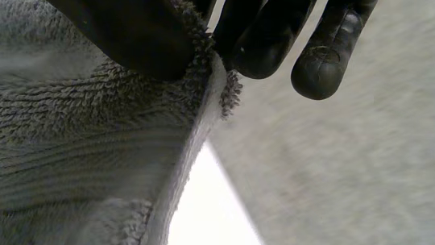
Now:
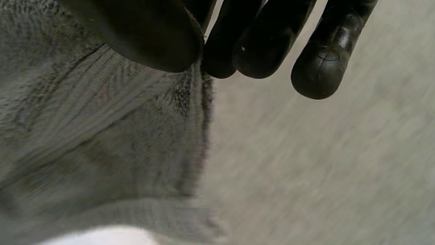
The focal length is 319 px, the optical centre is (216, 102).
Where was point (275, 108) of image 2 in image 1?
[393, 93]
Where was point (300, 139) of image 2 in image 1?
[415, 134]
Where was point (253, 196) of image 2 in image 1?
[345, 180]
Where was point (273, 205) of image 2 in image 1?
[365, 195]
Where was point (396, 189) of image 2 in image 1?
out of view
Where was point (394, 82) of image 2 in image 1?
out of view
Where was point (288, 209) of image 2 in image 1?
[382, 204]
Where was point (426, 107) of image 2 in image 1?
out of view
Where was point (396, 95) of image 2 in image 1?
out of view
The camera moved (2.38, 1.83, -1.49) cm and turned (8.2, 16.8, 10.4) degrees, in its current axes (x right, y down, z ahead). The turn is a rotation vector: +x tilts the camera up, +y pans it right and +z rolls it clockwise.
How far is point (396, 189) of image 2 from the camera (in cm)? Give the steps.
In image 1: out of view, so can't triangulate
Depth by eye ≈ 67.4 cm
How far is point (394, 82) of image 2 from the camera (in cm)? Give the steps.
In image 1: out of view, so can't triangulate
Depth by eye ≈ 67.6 cm
